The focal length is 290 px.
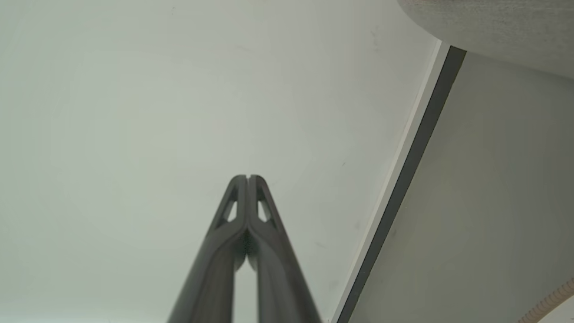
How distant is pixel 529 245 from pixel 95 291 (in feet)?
3.583

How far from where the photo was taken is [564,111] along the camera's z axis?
474 mm

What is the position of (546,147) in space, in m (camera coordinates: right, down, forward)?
(0.415, -0.022, 0.497)

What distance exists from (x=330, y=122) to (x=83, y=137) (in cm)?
56.3

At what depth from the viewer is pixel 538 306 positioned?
1.139 ft

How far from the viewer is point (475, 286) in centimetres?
60.3

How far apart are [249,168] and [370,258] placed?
0.505 meters

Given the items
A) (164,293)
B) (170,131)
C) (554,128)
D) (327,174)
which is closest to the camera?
(554,128)

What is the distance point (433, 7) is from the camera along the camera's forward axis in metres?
0.292

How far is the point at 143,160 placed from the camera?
25.48 inches

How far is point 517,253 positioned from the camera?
52.8 centimetres

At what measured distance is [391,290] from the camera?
84.6 centimetres

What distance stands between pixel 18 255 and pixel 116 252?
0.931 ft

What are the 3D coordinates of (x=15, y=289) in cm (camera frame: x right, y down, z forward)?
(-85.2, 40.5, 77.7)

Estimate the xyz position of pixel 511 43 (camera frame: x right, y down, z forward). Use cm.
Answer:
(17.6, -9.3, 24.3)

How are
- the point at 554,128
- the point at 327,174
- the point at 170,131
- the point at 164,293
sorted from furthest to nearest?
the point at 164,293 → the point at 327,174 → the point at 170,131 → the point at 554,128

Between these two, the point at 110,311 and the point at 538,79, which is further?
the point at 110,311

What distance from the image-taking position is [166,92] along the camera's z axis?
584 millimetres

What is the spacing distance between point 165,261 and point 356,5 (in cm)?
81.2

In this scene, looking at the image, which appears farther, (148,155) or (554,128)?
(148,155)

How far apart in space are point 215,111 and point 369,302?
0.776m

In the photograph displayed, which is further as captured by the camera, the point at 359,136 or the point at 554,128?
the point at 359,136

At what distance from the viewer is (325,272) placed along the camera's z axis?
3.088 ft
